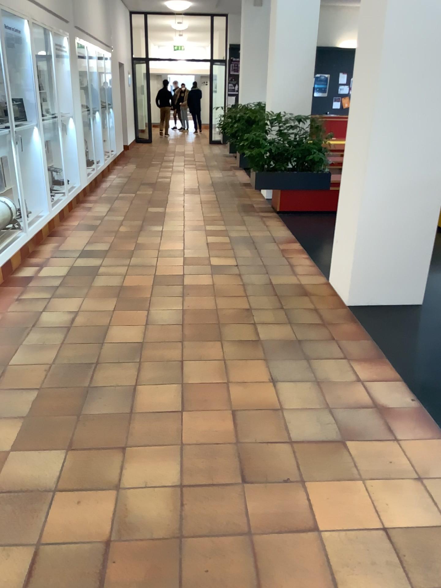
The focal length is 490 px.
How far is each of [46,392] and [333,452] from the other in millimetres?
1493

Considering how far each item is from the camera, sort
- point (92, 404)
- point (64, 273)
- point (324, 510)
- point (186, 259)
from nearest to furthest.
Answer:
point (324, 510) → point (92, 404) → point (64, 273) → point (186, 259)

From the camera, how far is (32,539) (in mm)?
1729

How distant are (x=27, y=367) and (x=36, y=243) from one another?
93.0 inches

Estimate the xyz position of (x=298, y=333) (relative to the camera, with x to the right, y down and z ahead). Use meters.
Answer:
(0.53, 0.31, 3.29)

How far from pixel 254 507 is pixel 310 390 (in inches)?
35.2

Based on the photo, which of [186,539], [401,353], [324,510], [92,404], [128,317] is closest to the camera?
[186,539]

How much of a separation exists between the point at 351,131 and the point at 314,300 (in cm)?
128

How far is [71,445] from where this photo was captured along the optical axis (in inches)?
86.2

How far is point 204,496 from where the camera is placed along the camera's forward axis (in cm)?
193

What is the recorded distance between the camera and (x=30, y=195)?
15.4 ft

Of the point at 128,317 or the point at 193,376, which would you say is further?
the point at 128,317

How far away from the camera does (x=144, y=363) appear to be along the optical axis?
2.88 meters

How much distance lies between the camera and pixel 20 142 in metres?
4.51

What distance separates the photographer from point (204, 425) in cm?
236

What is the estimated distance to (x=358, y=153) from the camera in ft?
11.1

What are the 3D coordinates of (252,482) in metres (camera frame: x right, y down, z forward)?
(0.14, 0.80, 2.01)

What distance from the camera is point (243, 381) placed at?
272cm

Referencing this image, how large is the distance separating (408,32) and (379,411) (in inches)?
92.6

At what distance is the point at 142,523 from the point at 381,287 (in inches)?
102

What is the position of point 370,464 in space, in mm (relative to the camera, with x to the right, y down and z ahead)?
(657, 771, 2125)

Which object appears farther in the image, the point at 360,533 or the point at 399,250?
the point at 399,250

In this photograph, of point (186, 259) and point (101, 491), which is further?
point (186, 259)
